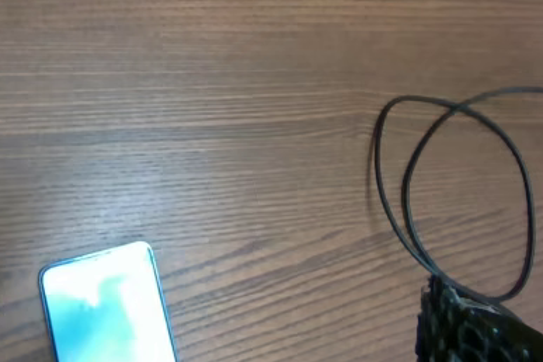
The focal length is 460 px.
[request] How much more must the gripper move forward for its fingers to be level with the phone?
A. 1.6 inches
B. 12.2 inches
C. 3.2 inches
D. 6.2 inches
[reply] D. 6.2 inches
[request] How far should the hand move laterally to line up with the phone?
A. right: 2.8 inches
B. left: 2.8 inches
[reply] B. left: 2.8 inches
